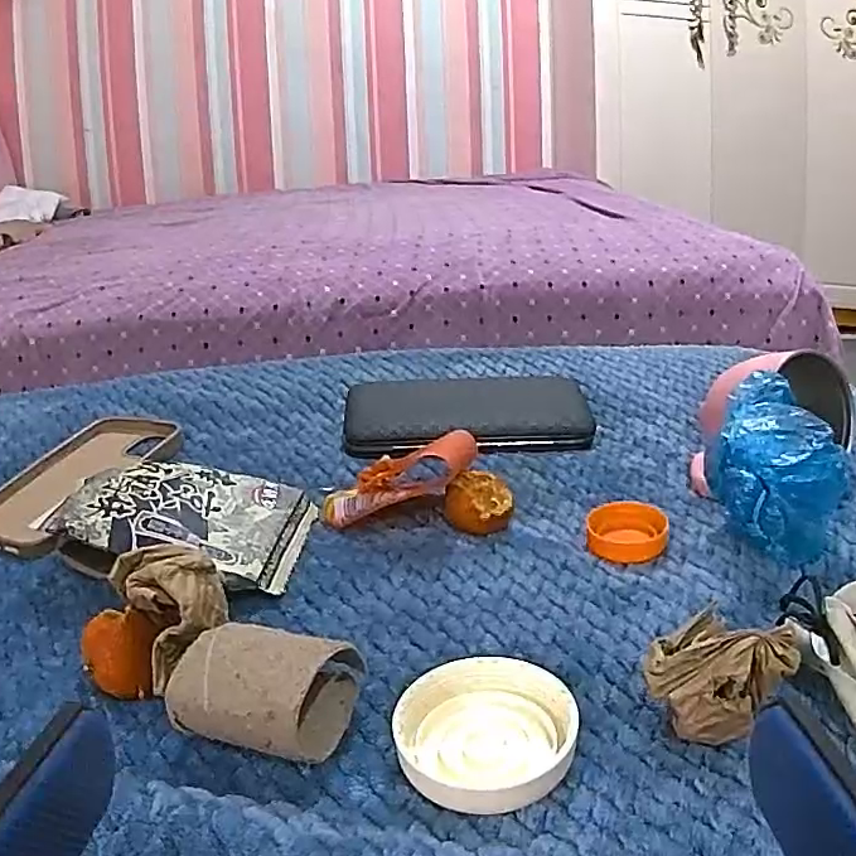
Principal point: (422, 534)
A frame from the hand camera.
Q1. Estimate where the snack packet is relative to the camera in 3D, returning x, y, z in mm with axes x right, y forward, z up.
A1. (-112, 358, -12)

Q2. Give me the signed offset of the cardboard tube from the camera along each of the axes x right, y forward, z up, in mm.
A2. (-53, 240, -64)

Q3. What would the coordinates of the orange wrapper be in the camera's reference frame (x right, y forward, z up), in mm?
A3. (-8, 373, 6)

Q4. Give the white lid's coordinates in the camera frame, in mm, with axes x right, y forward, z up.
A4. (20, 257, -83)

